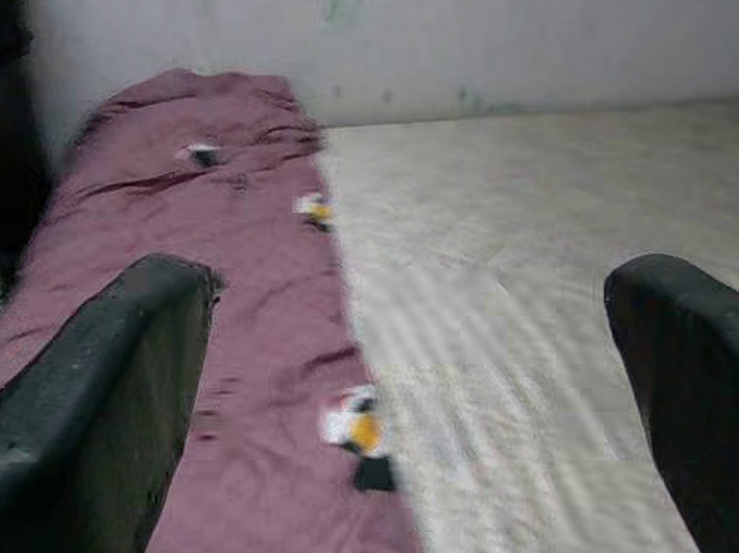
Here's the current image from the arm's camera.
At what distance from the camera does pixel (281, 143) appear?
about 116.2 centimeters
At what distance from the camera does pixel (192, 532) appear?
about 50.9 centimeters
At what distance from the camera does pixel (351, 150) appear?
about 125.8 centimeters
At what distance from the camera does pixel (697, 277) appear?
about 8.8 centimeters
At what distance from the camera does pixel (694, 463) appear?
about 8.1 centimeters
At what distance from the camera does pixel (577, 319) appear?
about 76.5 centimeters
